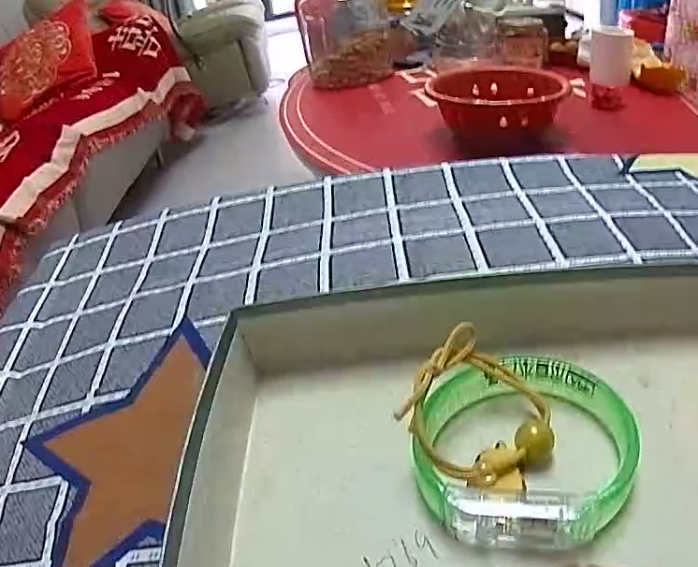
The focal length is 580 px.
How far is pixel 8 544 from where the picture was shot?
19.7 cm

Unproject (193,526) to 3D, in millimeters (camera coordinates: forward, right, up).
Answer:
(158, -49, -69)

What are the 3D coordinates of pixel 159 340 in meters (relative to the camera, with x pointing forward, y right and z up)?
(0.283, -0.097, -0.025)

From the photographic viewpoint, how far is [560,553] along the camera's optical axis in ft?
0.483

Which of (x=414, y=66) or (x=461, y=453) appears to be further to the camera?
(x=414, y=66)

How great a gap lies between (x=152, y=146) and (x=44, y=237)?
0.902m

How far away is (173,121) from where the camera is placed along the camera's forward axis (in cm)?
208.7

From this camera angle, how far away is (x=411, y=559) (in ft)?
0.517

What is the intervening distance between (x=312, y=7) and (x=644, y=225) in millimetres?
1083

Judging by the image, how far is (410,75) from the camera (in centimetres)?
103.9

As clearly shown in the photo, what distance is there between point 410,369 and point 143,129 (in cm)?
179.6

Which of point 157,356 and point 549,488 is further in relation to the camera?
point 157,356

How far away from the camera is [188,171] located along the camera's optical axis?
2.059 meters

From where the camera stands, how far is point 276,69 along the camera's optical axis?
3.218 meters

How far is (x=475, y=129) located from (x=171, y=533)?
61.3 centimetres

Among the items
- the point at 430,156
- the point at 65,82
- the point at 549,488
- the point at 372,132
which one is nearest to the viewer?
the point at 549,488

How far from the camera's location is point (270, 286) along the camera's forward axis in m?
0.300

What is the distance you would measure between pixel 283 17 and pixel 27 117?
3142 mm

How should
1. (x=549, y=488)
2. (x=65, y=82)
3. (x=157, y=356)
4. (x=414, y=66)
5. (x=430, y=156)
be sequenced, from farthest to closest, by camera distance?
1. (x=65, y=82)
2. (x=414, y=66)
3. (x=430, y=156)
4. (x=157, y=356)
5. (x=549, y=488)

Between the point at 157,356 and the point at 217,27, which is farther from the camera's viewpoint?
the point at 217,27

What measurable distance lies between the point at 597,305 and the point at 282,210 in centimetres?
22.0

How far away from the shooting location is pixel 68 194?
120.5cm

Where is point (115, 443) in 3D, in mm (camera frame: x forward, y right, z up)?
(230, -103, -63)
